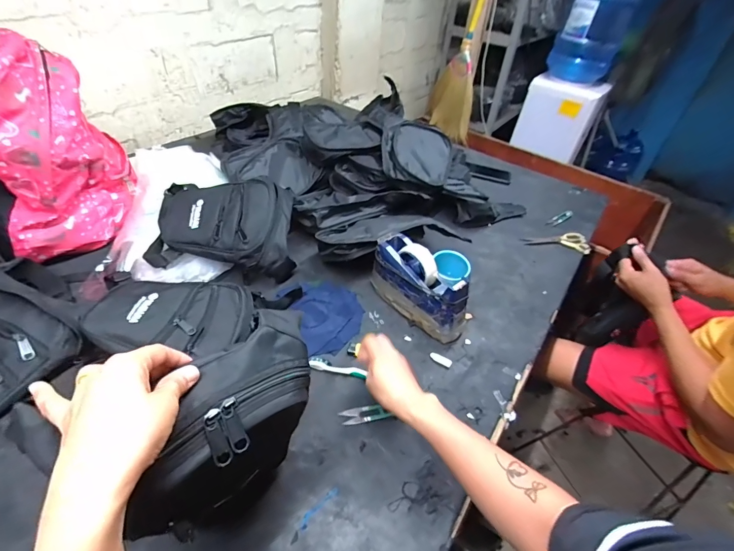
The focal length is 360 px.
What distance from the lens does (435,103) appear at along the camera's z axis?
199.3 centimetres

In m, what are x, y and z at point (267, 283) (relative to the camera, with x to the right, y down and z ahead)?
(-0.203, 0.016, 0.736)

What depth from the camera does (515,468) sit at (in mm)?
391

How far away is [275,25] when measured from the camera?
4.192 ft

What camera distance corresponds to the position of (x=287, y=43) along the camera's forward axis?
134.5 centimetres

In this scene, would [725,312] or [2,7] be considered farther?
[725,312]

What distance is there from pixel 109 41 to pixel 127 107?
0.164 metres

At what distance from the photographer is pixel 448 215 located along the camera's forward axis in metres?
0.935

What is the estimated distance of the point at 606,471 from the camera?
4.416 ft

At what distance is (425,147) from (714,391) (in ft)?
2.471

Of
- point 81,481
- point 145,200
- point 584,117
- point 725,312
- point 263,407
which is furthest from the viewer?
point 584,117

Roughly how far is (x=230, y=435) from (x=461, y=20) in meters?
2.250

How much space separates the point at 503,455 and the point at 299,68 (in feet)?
5.005

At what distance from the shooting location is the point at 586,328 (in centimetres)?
94.2

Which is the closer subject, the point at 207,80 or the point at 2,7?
the point at 2,7

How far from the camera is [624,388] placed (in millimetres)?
798

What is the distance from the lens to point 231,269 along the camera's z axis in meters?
0.745

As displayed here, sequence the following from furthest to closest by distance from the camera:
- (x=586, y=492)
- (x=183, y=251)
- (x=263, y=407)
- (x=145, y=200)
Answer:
1. (x=586, y=492)
2. (x=145, y=200)
3. (x=183, y=251)
4. (x=263, y=407)

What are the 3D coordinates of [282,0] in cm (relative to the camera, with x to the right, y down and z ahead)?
(-29.7, -96.0, 125.4)

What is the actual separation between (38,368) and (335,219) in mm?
564

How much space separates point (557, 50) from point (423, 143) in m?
1.194

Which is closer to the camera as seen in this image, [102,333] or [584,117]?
[102,333]

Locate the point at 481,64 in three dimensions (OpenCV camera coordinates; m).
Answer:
(0.552, -1.015, 1.724)
